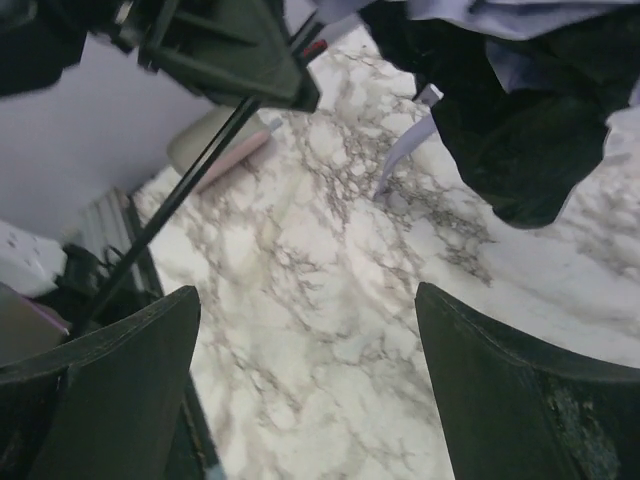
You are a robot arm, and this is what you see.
The additional distance from the camera to pixel (424, 239), beyond pixel (453, 335), is 39.4 cm.
The camera is separated from pixel (246, 48) by 19.7 cm.
The camera is separated from pixel (250, 35) by 19.7 cm.
Looking at pixel (70, 366) and pixel (380, 222), the camera sits closer to pixel (70, 366).
Measured from the camera, pixel (347, 219) is 55.8 cm away.
In the real scene, pixel (424, 239) and pixel (250, 35) are separated by 36.0 cm, point to point.
